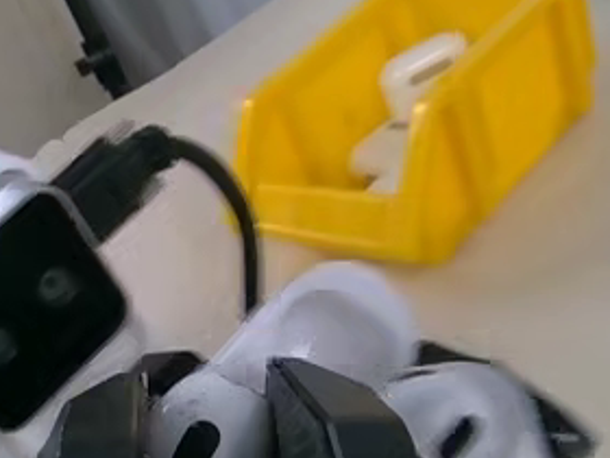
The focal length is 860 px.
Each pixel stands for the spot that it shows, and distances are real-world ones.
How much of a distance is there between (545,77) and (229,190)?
0.749ft

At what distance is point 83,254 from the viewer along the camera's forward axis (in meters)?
0.18

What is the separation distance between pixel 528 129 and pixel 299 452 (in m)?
0.39

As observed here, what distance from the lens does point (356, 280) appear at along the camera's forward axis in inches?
4.89

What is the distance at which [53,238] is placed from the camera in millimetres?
176

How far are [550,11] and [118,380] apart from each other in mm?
402

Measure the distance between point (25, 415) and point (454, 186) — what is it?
0.27 meters

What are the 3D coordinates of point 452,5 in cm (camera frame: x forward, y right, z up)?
(53.0, 8.2, 12.7)

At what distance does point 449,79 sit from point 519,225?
3.30 inches

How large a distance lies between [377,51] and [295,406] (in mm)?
457

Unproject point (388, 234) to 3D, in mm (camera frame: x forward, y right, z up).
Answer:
(410, 37, -3)

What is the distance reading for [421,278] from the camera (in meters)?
0.42

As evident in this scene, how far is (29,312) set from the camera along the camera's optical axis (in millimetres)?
175

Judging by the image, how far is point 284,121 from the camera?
0.47 m

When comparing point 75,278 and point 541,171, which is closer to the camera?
point 75,278

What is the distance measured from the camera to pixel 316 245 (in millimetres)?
464

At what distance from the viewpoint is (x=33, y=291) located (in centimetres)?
17.5

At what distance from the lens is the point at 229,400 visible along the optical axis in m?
0.10

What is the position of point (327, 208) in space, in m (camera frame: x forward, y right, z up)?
(0.431, 0.010, 0.009)
